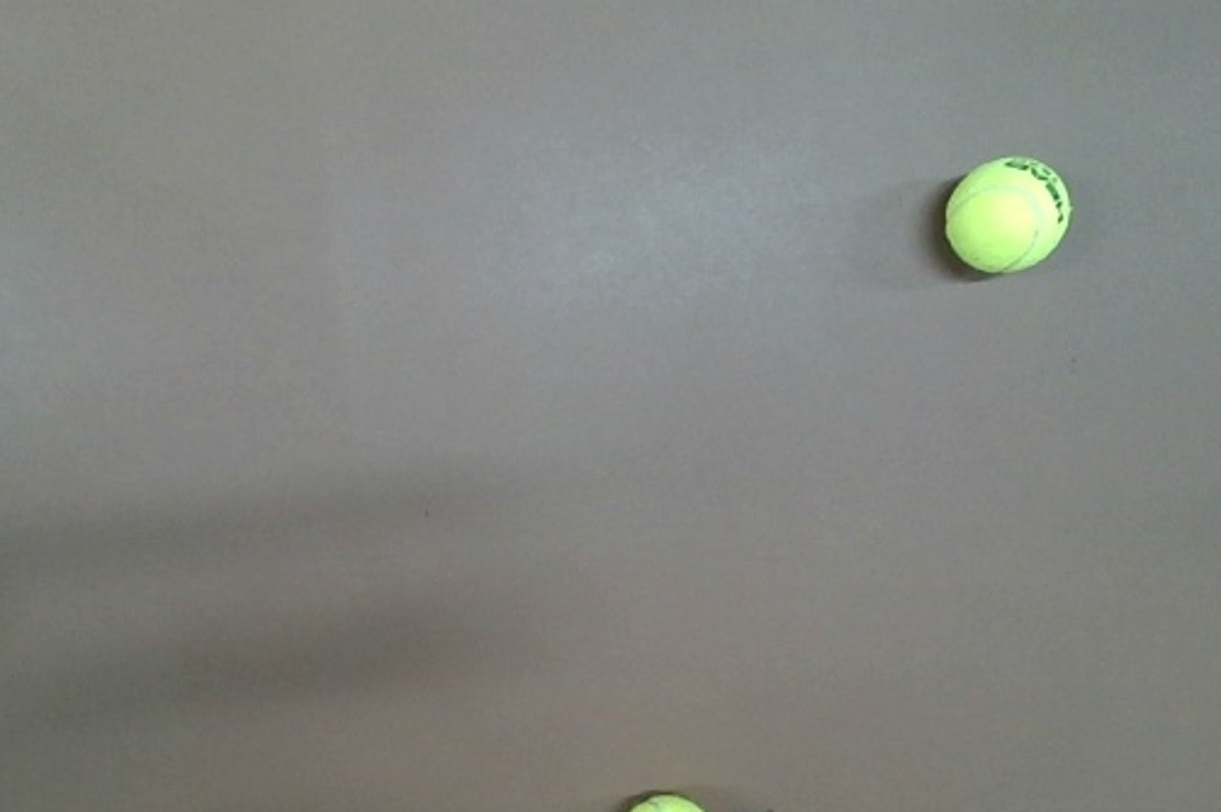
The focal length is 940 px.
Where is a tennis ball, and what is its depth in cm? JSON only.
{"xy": [1008, 210], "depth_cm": 54.3}
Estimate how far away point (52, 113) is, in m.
0.584
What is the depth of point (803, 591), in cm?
63.4
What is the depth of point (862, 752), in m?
0.652
